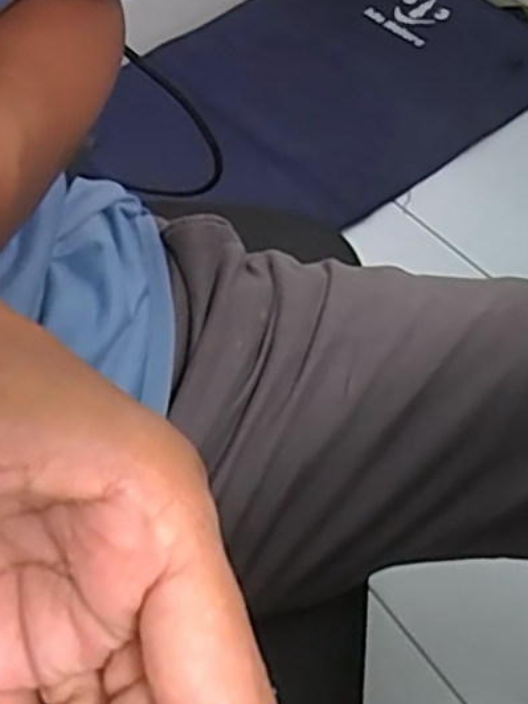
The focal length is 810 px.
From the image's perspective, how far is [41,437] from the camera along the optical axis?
142 millimetres

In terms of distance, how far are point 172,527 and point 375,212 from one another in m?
1.11

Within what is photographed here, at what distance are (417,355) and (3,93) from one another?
0.876 feet

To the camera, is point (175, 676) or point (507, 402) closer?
point (175, 676)

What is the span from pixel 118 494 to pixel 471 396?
0.32 m

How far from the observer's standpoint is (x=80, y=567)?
0.15 m

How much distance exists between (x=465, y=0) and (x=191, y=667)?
159.4cm

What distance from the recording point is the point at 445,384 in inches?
17.09

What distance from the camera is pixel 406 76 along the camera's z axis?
58.73 inches

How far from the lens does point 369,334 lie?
44.5 cm

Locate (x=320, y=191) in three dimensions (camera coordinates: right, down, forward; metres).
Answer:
(0.090, -0.254, 1.251)

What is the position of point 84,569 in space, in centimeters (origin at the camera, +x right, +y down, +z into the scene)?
(-3.1, 3.8, 15.1)

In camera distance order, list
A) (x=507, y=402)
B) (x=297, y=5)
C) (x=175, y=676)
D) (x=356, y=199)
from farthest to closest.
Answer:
(x=297, y=5) > (x=356, y=199) > (x=507, y=402) > (x=175, y=676)

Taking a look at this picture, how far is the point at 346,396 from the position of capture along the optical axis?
1.443ft

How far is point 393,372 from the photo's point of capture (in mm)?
441

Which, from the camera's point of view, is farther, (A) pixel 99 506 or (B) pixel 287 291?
(B) pixel 287 291

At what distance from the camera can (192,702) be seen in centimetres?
13.7

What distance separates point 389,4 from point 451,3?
0.12 metres

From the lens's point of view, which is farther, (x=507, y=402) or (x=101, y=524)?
(x=507, y=402)

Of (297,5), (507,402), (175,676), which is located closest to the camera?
(175,676)

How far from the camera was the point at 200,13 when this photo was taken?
5.063ft

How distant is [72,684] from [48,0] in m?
0.23

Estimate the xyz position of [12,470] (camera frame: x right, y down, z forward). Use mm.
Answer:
(-41, 19, 139)
